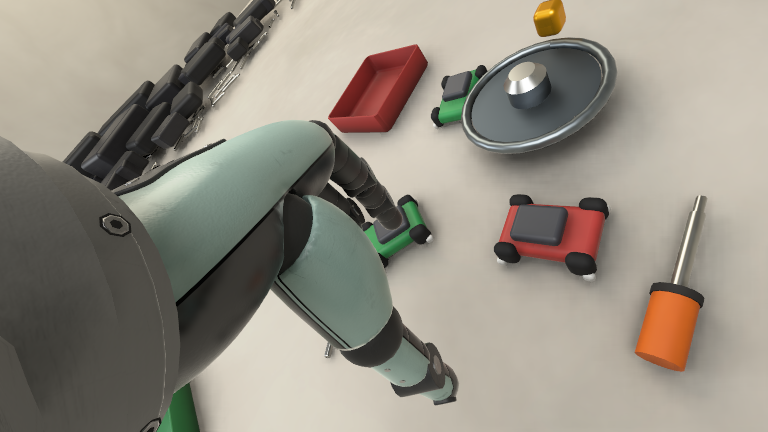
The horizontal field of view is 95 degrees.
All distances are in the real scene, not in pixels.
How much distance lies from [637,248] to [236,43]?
1210 millimetres

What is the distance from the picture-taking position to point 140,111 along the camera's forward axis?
3.889 ft

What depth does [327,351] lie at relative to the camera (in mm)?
335

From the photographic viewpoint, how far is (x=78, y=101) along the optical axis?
7.001 ft

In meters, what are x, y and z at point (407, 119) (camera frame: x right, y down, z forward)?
(0.031, -0.128, 0.466)

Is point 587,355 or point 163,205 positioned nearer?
point 163,205

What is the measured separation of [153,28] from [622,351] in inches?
118.54

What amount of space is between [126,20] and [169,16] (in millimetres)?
261

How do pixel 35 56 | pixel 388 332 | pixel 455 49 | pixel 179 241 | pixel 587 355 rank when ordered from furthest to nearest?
pixel 35 56, pixel 455 49, pixel 587 355, pixel 388 332, pixel 179 241

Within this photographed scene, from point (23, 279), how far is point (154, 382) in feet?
0.073

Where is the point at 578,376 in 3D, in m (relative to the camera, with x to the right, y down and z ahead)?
(0.121, 0.100, 0.219)

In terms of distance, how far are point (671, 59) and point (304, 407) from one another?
44.0cm

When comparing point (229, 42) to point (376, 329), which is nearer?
point (376, 329)

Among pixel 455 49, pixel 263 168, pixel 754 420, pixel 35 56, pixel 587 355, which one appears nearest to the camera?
pixel 263 168

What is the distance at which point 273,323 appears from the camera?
40.9cm

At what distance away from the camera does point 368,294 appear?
9.8 cm

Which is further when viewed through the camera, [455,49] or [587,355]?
[455,49]

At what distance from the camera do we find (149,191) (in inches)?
2.71

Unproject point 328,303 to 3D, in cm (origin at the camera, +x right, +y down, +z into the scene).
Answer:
(-1.5, 2.3, 9.3)

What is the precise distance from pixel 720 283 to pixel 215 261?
0.267 meters

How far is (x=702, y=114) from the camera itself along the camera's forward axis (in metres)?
0.257

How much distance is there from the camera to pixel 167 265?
5.8 centimetres

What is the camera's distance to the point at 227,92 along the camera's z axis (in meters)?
1.091
